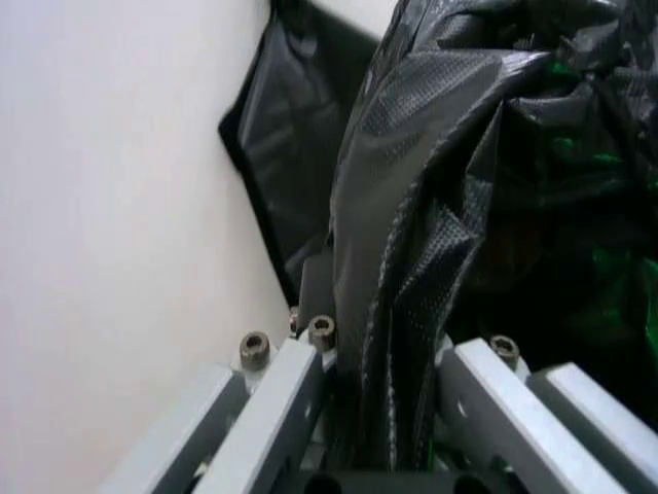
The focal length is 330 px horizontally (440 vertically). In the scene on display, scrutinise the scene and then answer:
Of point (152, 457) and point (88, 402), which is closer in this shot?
point (152, 457)

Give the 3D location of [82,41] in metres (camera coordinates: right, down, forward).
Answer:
(-0.267, -0.171, 0.363)

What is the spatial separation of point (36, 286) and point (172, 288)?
12.8 centimetres

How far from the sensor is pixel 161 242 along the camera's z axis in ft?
1.315

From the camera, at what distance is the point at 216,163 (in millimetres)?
436

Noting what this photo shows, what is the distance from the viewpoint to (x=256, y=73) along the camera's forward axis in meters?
0.452

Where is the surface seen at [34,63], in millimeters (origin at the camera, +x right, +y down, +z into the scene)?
(-301, -143, 341)

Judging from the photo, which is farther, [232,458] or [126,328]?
[126,328]

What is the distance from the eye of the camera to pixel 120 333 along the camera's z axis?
1.237 ft

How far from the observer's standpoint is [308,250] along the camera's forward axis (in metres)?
0.460

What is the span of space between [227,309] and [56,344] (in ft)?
0.592

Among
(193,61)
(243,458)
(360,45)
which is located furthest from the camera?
(360,45)

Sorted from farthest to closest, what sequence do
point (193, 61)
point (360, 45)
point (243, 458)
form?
point (360, 45) → point (193, 61) → point (243, 458)

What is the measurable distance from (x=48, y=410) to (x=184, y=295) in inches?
6.11

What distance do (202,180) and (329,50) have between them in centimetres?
23.5

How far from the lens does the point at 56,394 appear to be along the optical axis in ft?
1.136

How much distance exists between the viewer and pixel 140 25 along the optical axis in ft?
1.286

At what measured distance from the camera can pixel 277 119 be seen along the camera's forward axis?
44.8 centimetres

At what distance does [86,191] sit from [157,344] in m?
0.150

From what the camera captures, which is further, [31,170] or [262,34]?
[262,34]

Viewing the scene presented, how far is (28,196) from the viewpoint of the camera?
33.7cm

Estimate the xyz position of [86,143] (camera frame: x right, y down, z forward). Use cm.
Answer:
(-26.3, -8.7, 36.3)

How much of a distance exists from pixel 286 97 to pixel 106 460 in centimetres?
39.4
